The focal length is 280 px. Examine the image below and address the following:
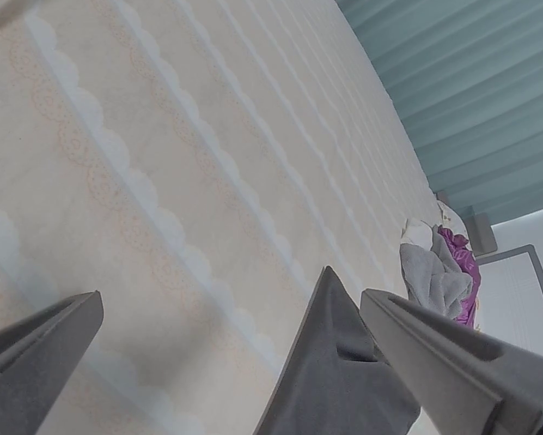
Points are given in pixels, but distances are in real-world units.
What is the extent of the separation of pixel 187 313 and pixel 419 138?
1.71 meters

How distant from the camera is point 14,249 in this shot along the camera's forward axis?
0.312 feet

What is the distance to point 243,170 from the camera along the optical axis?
0.23 meters

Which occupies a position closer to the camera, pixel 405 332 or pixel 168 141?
pixel 405 332

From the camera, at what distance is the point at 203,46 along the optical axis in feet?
0.74

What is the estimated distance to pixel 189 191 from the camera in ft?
0.60

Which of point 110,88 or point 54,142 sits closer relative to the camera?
point 54,142

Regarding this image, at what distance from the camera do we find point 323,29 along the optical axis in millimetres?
605

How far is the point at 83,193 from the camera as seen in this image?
4.93 inches

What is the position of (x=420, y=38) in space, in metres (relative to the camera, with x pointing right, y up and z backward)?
(0.805, 0.875, -1.199)

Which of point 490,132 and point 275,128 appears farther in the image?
point 490,132

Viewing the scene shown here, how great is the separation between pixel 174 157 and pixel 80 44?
0.10 metres

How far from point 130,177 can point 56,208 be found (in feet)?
0.15

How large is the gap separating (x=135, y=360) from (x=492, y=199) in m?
2.06

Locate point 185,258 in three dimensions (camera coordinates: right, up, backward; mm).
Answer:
(-52, -26, -170)

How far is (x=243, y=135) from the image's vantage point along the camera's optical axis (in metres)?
0.24

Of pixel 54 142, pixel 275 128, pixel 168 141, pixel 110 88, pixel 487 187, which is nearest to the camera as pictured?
pixel 54 142

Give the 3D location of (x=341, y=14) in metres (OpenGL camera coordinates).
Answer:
(0.327, 0.845, -1.006)

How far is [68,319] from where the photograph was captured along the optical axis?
72mm

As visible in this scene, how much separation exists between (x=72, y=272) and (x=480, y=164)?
193.3 cm

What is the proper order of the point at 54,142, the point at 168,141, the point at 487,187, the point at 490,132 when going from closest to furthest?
the point at 54,142
the point at 168,141
the point at 490,132
the point at 487,187

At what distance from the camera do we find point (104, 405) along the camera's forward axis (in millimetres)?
113

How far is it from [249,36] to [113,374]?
347 millimetres
